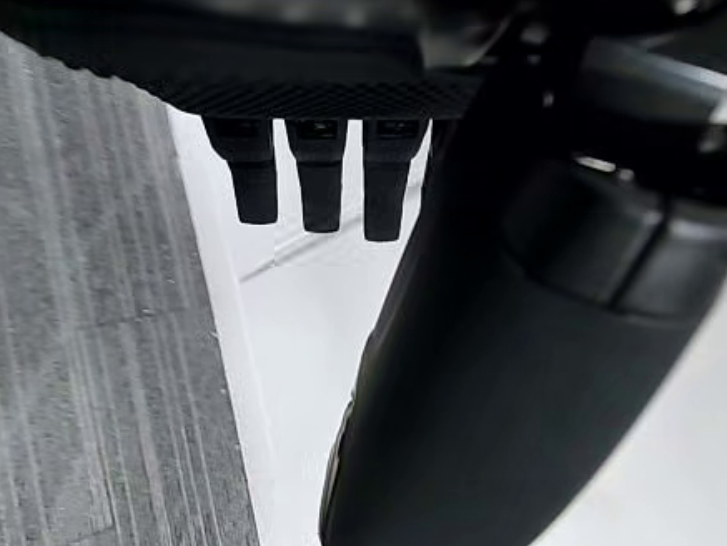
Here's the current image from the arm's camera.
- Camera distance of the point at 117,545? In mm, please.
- 540 mm or so.
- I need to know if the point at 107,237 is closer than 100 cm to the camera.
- yes
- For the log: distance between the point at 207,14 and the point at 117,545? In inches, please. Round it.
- Close to 25 in.
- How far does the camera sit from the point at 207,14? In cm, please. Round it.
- 5 cm, roughly.
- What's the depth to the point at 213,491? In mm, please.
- Depth: 604 mm.
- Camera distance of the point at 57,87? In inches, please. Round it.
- The point at 57,87 sits about 23 in away.
